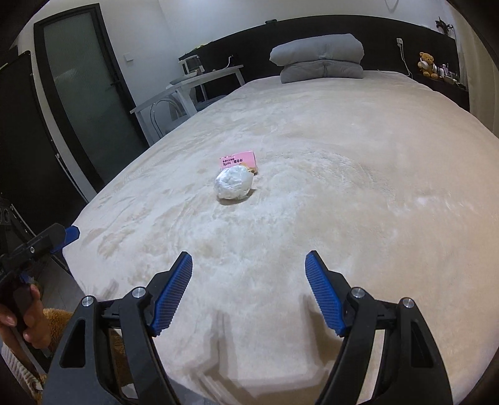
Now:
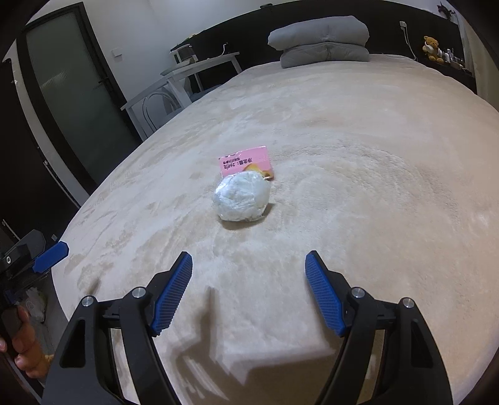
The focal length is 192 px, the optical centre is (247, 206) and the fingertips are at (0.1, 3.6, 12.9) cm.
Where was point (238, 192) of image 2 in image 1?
[231, 178]
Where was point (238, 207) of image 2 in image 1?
[231, 188]
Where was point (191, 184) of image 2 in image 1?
[198, 177]
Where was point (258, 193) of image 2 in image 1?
[244, 179]
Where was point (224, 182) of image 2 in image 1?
[222, 172]
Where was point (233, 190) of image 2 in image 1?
[228, 177]
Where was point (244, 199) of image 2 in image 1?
[234, 183]
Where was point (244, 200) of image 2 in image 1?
[235, 183]
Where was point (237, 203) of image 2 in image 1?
[230, 185]
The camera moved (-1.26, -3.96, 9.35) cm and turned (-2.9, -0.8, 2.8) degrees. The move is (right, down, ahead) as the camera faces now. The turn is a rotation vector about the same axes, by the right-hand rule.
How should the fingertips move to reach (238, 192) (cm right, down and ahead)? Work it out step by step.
Same point in image 1: (231, 178)
Lens distortion: small
Corrected for the turn = (231, 178) rotated by (2.9, 0.8, -2.8) degrees = (232, 169)
Disparity in y = 169 - 192 = -23 px
Pixels from centre = 169 - 206 = -37 px
Depth = (focal length * move down - pixels from centre * move ahead) / disparity = (192 * (-3.96) - (-37) * 9.35) / (-23) = (-760.32 - (-345.95)) / (-23) = -414.37 / (-23) = 18.0 cm
Right of the camera = (x - centre x) * depth / focal length = (238 - 247) * 18.0 / 192 = -0.8 cm
Down from the camera = (y - centre y) * depth / focal length = (192 - 206) * 18.0 / 192 = -1.3 cm
Offset = (right, down, depth) - fingertips = (-0.8, -1.3, 18.0) - (0.1, 3.6, 12.9) = (-0.9, -4.9, 5.1) cm
If I closed now, would that point be between the fingertips? no
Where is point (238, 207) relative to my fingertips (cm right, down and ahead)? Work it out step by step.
Same point in image 1: (231, 188)
Lens distortion: small
Corrected for the turn = (231, 188) rotated by (2.9, 0.8, -2.8) degrees = (233, 179)
Disparity in y = 179 - 207 = -28 px
Pixels from centre = 179 - 206 = -27 px
Depth = (focal length * move down - pixels from centre * move ahead) / disparity = (192 * (-3.96) - (-27) * 9.35) / (-28) = (-760.32 - (-252.45)) / (-28) = -507.87 / (-28) = 18.1 cm
Right of the camera = (x - centre x) * depth / focal length = (238 - 247) * 18.1 / 192 = -0.8 cm
Down from the camera = (y - centre y) * depth / focal length = (207 - 206) * 18.1 / 192 = 0.1 cm
Offset = (right, down, depth) - fingertips = (-0.8, 0.1, 18.1) - (0.1, 3.6, 12.9) = (-0.9, -3.5, 5.2) cm
If I closed now, would that point be between the fingertips? no
